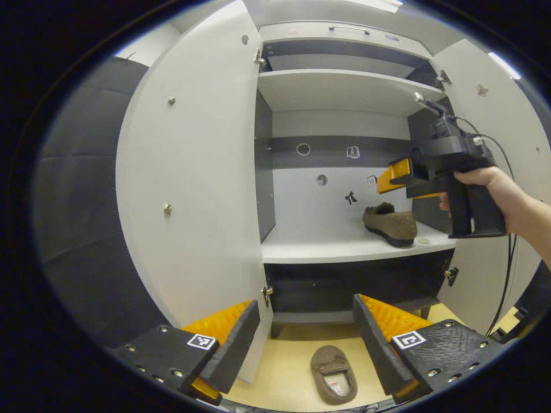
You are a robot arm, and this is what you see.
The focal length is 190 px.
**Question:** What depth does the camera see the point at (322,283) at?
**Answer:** 57.9 centimetres

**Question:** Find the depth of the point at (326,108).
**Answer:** 59.2 centimetres

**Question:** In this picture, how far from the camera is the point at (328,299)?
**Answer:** 48.7 centimetres

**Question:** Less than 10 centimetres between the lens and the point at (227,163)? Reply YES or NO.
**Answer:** NO

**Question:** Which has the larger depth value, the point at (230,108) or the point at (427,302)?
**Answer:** The point at (427,302)

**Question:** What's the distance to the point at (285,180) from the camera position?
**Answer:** 68.7 centimetres

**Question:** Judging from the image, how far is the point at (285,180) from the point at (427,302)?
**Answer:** 70.3 centimetres

